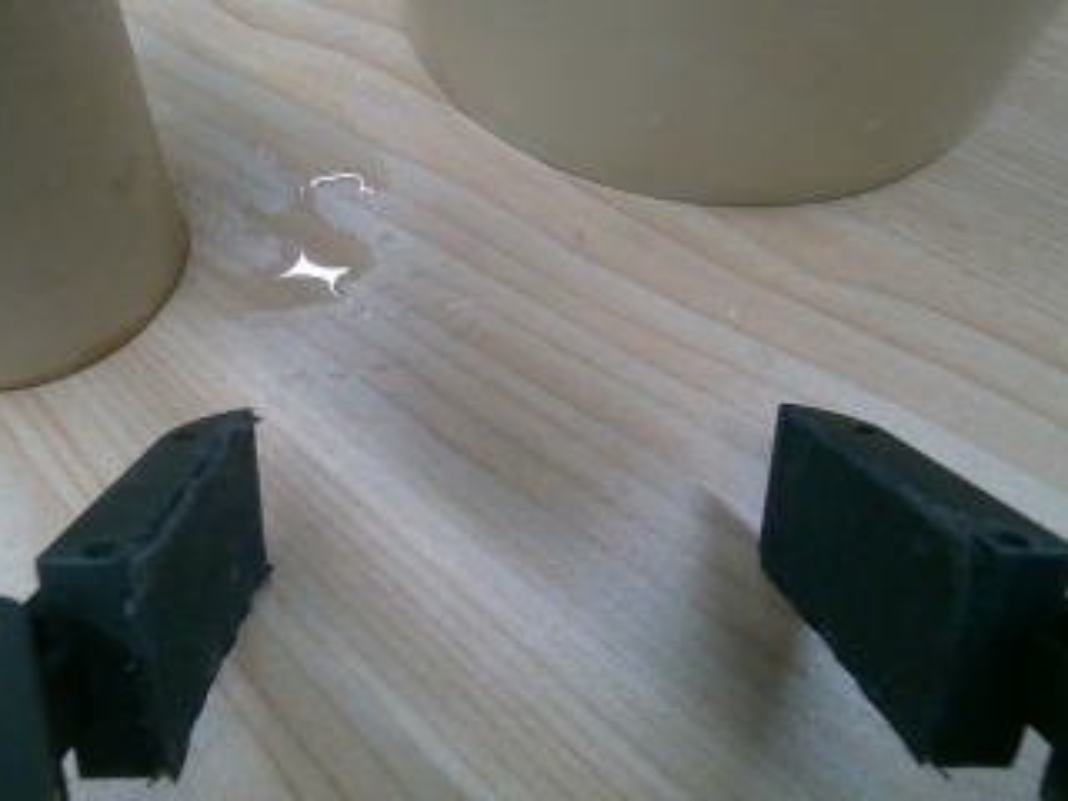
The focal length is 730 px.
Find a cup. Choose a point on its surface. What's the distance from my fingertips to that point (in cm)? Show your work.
Where the fingertips would meet: pixel (510, 442), depth ~ 11.2 cm
Cup: pixel (712, 101), depth ~ 12.0 cm
Ahead = object depth - fingertip depth = 12.0 - 11.2 = 0.8 cm
Right of the fingertips ~ 3.4 cm
Down from the fingertips ~ -5.6 cm
Total distance = sqrt(ahead**2 + right**2 + down**2) = sqrt(0.8**2 + 3.4**2 + (-5.6)**2) = 6.6 cm
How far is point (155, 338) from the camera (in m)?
0.122
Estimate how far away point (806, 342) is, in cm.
12.2
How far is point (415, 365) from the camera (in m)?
0.120
